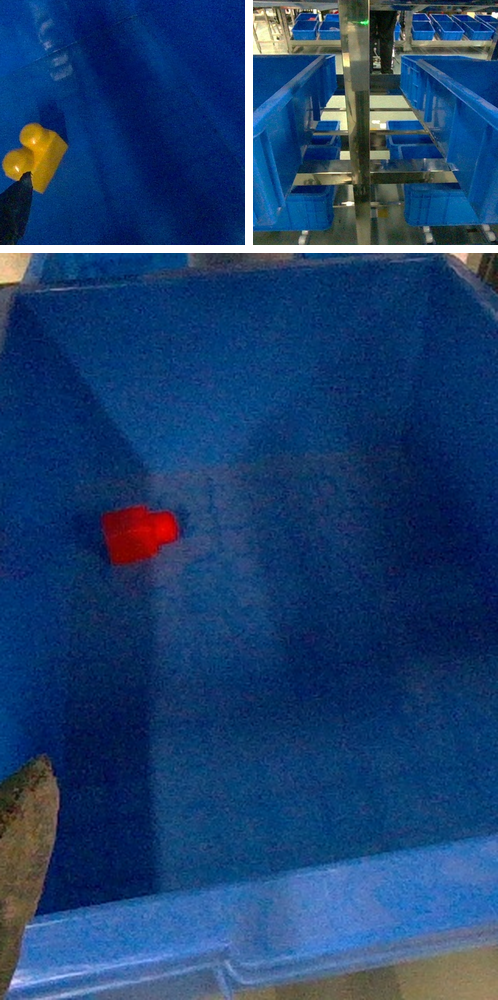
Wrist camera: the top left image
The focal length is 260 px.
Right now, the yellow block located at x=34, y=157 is 20 cm from the gripper tips.
